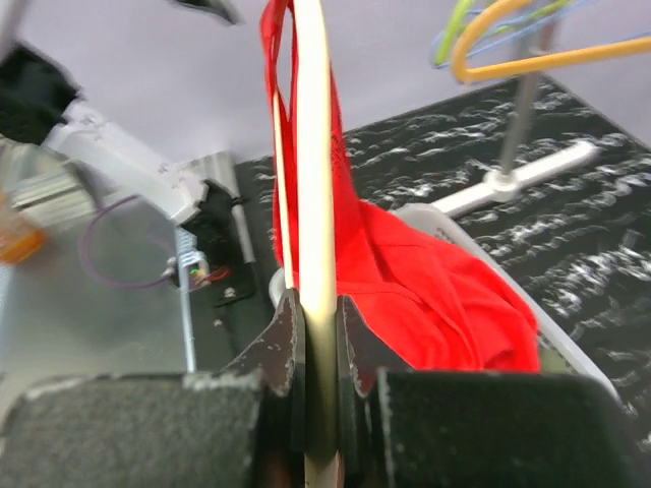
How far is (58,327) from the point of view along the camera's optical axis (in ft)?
2.199

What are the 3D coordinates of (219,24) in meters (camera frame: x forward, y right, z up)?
(0.713, -0.199, 0.404)

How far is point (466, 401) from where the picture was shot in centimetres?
3.2

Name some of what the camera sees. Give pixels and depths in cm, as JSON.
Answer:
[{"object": "red cloth", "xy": [407, 276], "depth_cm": 37.4}]

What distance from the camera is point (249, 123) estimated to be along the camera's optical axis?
0.872m

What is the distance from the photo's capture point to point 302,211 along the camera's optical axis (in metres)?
0.131

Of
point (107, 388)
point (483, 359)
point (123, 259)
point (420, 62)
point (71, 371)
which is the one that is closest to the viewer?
point (107, 388)

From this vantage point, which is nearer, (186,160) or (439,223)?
(439,223)

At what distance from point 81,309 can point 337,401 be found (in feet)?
2.385

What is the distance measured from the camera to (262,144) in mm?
918

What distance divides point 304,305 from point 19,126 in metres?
0.490

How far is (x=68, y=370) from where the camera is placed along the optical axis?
61.5cm

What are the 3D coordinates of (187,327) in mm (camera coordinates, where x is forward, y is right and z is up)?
(629, -225, -126)

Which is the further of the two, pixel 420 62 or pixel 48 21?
pixel 420 62

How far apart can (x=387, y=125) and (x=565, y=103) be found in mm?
376

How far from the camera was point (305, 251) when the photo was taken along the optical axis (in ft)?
0.413

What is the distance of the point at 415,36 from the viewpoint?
0.836 meters

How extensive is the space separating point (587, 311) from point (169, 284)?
656 millimetres
